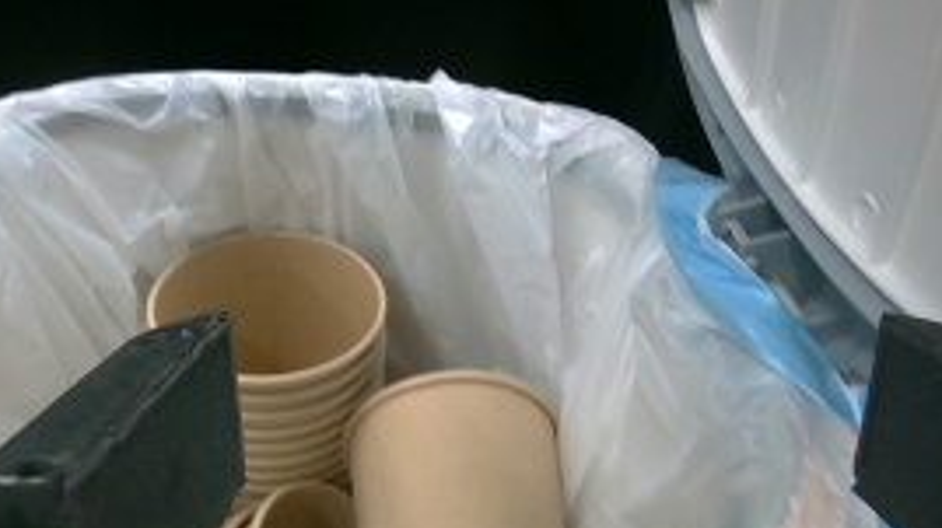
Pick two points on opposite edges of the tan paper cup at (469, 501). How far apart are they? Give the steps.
Physical span ≈ 6.0 cm
Opposite edges: (359, 514), (561, 492)
Apparent span = √((561 − 359)² + (514 − 492)²) = 203 px
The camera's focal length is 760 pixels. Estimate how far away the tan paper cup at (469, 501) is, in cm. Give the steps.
Depth = focal length × physical span ÷ apparent span = 760 × 6.0 ÷ 203 = 22.5 cm
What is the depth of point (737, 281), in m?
0.173
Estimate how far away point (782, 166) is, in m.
0.182
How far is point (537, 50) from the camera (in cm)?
158.5
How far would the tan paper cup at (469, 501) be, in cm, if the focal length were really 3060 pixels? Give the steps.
Depth = focal length × physical span ÷ apparent span = 3060 × 6.0 ÷ 203 = 90.4 cm
